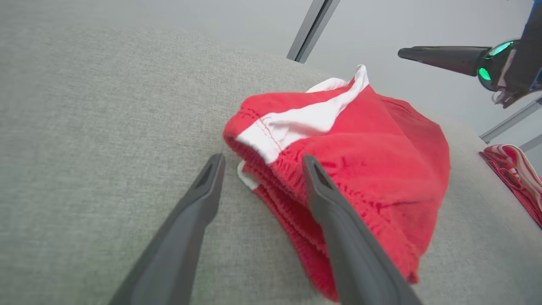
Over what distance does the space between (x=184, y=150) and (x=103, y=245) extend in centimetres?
6.7

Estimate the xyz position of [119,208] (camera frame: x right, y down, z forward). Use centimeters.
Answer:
(-7.9, 3.3, 10.5)

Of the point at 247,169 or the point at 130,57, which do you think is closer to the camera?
the point at 247,169

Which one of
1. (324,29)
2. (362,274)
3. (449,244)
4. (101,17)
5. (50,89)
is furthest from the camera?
(324,29)

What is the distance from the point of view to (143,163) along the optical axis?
125 mm

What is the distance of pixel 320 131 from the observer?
0.151 m

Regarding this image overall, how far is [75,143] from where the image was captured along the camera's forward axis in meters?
0.117

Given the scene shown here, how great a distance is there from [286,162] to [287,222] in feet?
0.133

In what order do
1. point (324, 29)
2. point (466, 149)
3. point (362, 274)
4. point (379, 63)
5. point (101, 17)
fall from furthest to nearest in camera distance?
1. point (379, 63)
2. point (324, 29)
3. point (466, 149)
4. point (101, 17)
5. point (362, 274)

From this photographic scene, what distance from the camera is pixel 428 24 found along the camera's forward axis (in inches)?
23.01

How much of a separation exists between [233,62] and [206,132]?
0.125 metres

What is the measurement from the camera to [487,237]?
0.204 meters

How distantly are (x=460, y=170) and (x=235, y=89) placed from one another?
0.308 meters

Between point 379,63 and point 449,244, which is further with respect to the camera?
point 379,63

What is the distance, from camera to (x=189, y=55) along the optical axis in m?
0.223

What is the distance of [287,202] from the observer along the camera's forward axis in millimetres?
126

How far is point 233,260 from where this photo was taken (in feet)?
0.360

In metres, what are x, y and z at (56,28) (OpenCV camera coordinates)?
(-0.197, -0.107, 0.179)

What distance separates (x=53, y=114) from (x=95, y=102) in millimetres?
24

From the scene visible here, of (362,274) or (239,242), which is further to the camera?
(239,242)

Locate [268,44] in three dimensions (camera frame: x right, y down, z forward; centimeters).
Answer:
(-0.8, -28.6, 59.2)

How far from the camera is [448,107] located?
83.3 centimetres

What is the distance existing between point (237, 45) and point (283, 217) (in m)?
0.245
